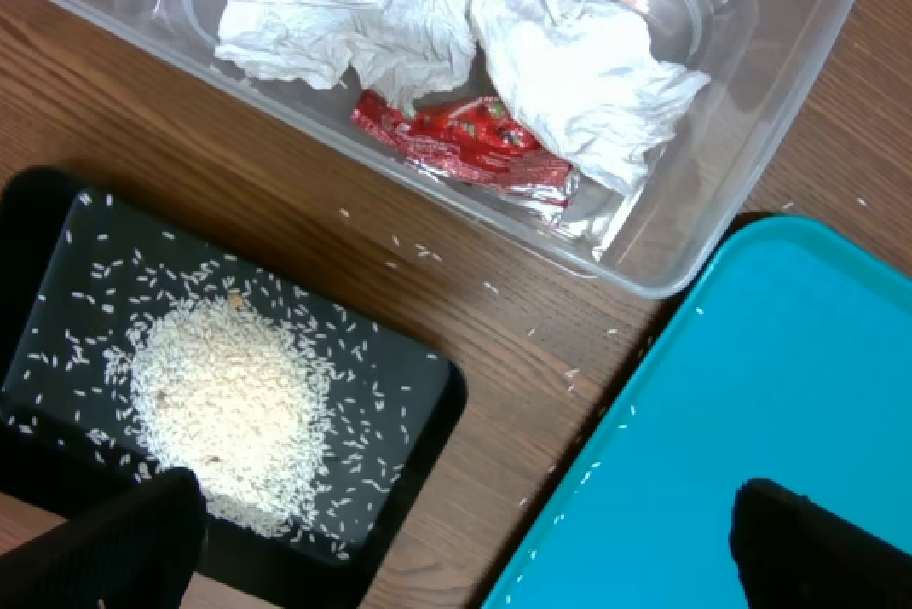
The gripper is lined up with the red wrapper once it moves 0 centimetres left and 2 centimetres up.
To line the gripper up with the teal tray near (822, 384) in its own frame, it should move 23 centimetres right and 13 centimetres down.
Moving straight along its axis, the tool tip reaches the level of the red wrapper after 24 centimetres.
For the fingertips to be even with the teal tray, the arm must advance 23 centimetres.
